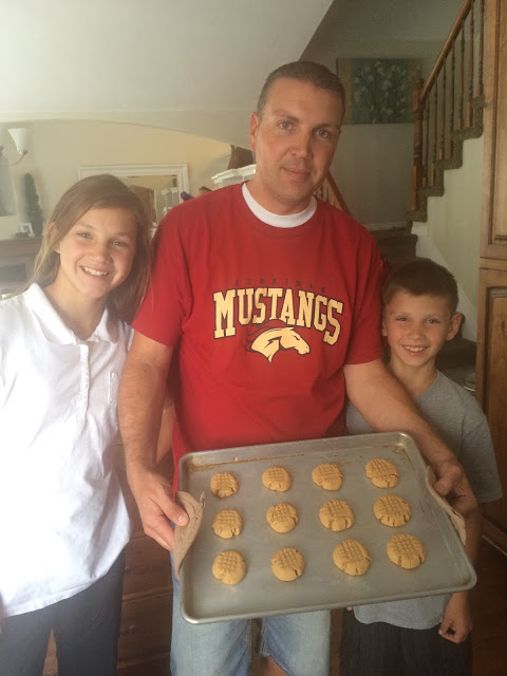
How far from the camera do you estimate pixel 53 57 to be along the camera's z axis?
3.94m

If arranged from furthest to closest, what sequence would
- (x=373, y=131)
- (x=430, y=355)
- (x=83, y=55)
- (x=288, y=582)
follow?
(x=373, y=131)
(x=83, y=55)
(x=430, y=355)
(x=288, y=582)

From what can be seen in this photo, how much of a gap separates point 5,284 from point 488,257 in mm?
6386

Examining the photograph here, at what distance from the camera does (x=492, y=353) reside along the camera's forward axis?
2.13 meters

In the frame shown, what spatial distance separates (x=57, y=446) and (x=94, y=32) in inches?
148

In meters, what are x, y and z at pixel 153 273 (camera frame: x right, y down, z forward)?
(-0.24, -0.16, 1.20)

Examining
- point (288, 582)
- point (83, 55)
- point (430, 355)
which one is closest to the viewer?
point (288, 582)

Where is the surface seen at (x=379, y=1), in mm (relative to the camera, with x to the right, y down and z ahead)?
(1366, -3642, 5375)

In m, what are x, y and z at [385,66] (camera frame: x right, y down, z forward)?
(1.52, -3.14, 5.73)

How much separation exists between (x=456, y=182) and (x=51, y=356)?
13.7 ft

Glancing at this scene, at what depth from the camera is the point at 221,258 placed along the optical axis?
1209mm

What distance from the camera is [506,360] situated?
206 cm

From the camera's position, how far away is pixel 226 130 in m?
4.89

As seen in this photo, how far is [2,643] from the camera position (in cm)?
106

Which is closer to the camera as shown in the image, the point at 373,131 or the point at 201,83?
the point at 201,83

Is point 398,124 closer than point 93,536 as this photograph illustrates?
No

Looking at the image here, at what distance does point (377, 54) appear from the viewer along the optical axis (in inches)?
226

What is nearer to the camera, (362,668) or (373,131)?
(362,668)

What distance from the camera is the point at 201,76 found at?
14.4 feet

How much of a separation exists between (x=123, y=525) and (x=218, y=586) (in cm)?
36

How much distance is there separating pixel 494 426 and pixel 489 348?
0.34m

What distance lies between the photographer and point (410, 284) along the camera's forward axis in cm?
133

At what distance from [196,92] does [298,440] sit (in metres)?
4.25
